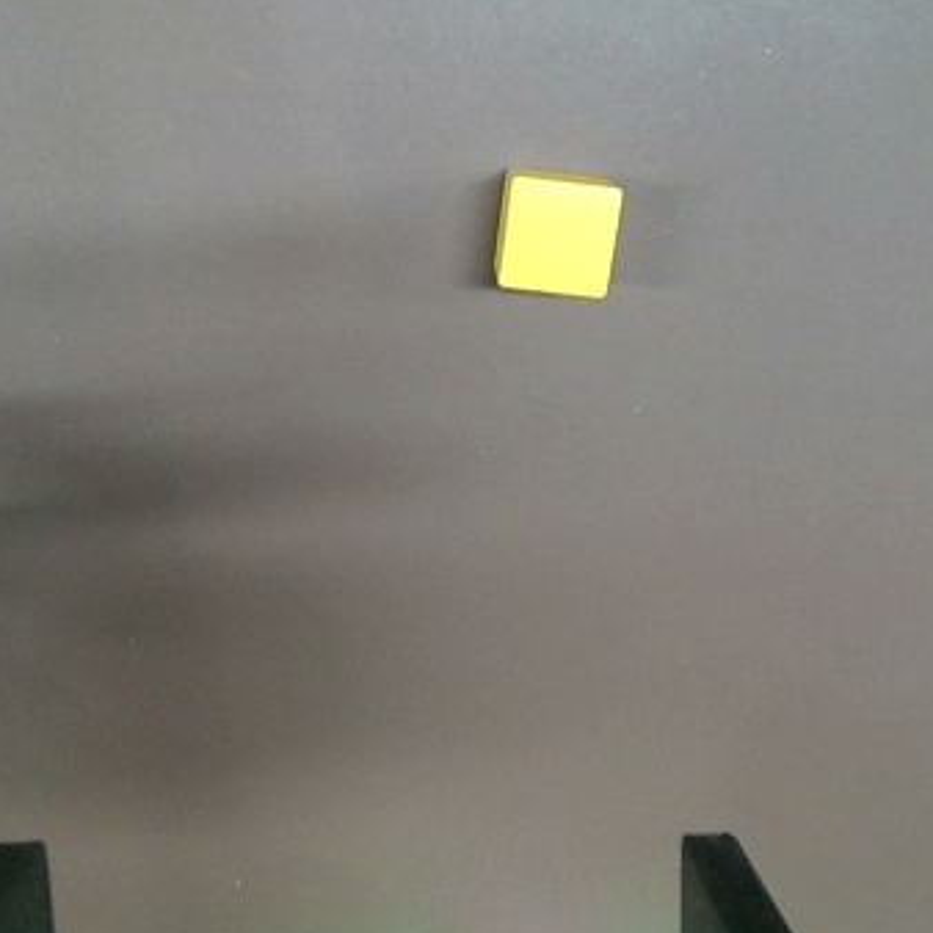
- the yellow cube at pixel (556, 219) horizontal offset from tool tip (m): right by 0.066
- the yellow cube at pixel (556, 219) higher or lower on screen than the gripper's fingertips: higher
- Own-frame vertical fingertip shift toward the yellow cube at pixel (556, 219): up
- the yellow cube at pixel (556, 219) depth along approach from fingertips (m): 0.324
